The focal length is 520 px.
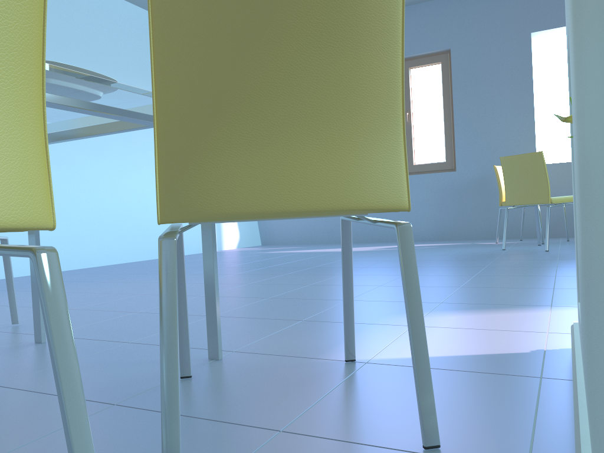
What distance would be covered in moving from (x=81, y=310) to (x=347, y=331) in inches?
53.8

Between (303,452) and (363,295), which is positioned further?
(363,295)

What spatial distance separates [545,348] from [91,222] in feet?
12.8

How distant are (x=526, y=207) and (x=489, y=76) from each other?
1.35 metres

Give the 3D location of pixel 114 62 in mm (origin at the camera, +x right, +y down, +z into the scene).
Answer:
(-1711, -1496, 4780)

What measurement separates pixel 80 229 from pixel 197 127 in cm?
392

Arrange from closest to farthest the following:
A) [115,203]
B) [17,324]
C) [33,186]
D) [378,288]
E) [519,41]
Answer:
1. [33,186]
2. [17,324]
3. [378,288]
4. [115,203]
5. [519,41]

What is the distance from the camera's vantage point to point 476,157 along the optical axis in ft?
17.4

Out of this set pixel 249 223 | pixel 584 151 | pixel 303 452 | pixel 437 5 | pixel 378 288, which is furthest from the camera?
pixel 249 223

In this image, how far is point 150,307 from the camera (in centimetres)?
208

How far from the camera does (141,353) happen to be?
4.41ft

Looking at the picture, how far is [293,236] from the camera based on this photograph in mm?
6271

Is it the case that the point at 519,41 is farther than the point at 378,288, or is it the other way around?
the point at 519,41

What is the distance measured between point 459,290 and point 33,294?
154 cm

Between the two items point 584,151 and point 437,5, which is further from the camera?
point 437,5

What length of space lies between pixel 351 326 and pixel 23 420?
655 mm

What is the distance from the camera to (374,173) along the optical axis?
74 cm

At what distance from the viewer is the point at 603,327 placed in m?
0.26

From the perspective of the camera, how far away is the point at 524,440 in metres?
0.73

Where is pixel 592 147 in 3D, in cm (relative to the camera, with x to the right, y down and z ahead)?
(16, -4, 29)

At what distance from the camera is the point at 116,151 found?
15.1 feet

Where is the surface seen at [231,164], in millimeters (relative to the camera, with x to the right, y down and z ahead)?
(-95, -84, 705)

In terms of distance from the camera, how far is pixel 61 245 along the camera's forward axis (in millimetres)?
4094
